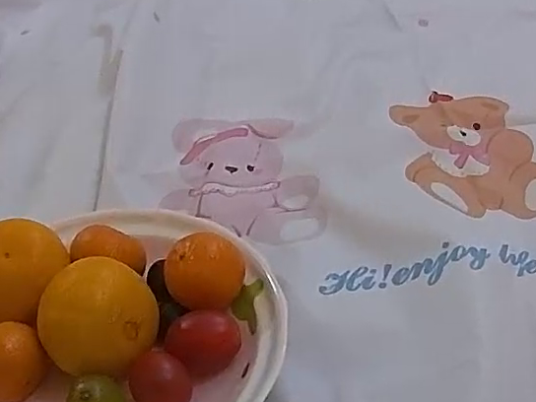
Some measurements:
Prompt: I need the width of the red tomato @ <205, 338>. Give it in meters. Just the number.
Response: 0.034

